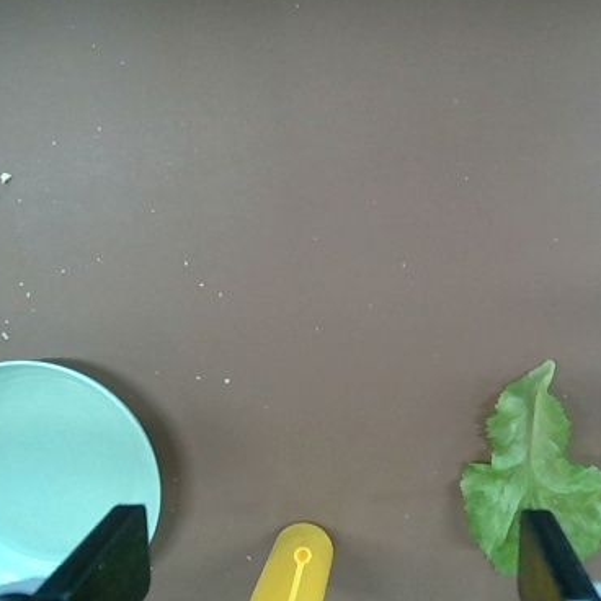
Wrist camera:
### Would the green lettuce leaf mostly fit inside a crop of the image's left half?
no

### If the camera pans steadily, which direction, left or right, keeps the green lettuce leaf in view the longest?
right

